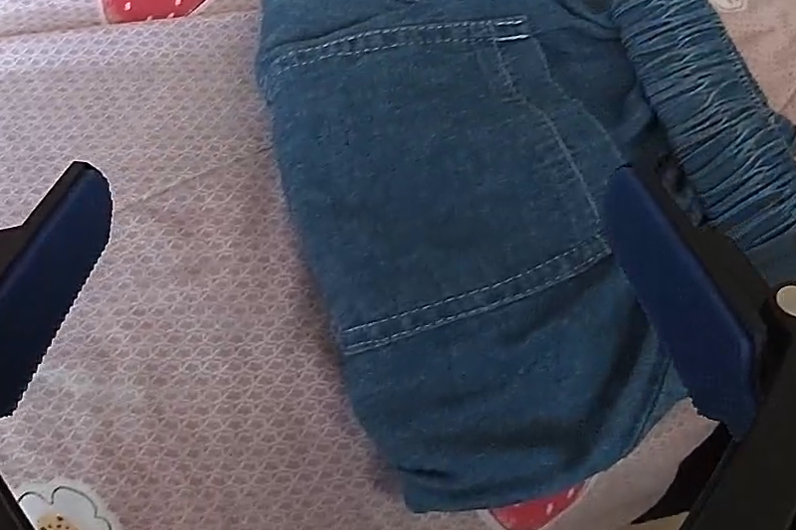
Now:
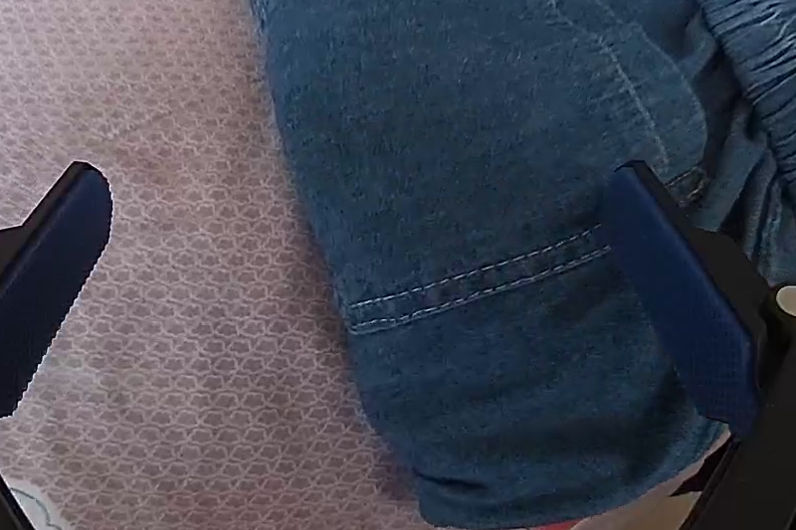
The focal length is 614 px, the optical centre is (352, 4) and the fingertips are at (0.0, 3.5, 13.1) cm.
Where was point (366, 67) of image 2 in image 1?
[353, 142]
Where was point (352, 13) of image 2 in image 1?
[342, 97]
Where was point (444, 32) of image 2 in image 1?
[416, 112]
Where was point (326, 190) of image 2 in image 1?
[323, 240]
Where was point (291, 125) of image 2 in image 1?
[294, 188]
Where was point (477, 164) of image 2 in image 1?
[442, 218]
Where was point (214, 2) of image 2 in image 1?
[227, 82]
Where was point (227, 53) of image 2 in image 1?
[239, 126]
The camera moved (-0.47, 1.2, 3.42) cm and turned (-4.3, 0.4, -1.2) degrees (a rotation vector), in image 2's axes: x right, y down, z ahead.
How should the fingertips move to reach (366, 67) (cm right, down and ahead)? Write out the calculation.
Same point in image 1: (353, 142)
Lens distortion: too large to triangulate
Estimated depth ≈ 14.7 cm
Right of the camera = (x − centre x) × depth / focal length = (366 − 352) × 14.7 / 614 = 0.3 cm
Down from the camera = (y − centre y) × depth / focal length = (67 − 4) × 14.7 / 614 = 1.5 cm
From the fingertips = (right, down, depth) − fingertips = (0.3, 1.5, 14.7) − (0.0, 3.5, 13.1) = (0.3, -2.0, 1.6) cm
Is that point where the fingertips would close? no
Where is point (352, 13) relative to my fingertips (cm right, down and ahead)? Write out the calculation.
Same point in image 1: (342, 97)
Lens distortion: small
Corrected for the turn = (342, 97) rotated by (4.3, -0.4, 1.2) degrees = (336, 50)
Shift in y = 50 − 13 = 37 px
Pixels from centre = 50 − 4 = 46 px
Depth = (focal length × move down − pixels from centre × move ahead) / shift = (614 × 1.2 − 46 × 3.42) / 37 = (736.8 − 157.32) / 37 = 579.48 / 37 = 15.7 cm
Right of the camera = (x − centre x) × depth / focal length = (352 − 352) × 15.7 / 614 = 0.0 cm
Down from the camera = (y − centre y) × depth / focal length = (13 − 4) × 15.7 / 614 = 0.2 cm
From the fingertips = (right, down, depth) − fingertips = (0.0, 0.2, 15.7) − (0.0, 3.5, 13.1) = (0.0, -3.3, 2.6) cm
Is that point where the fingertips would close? no
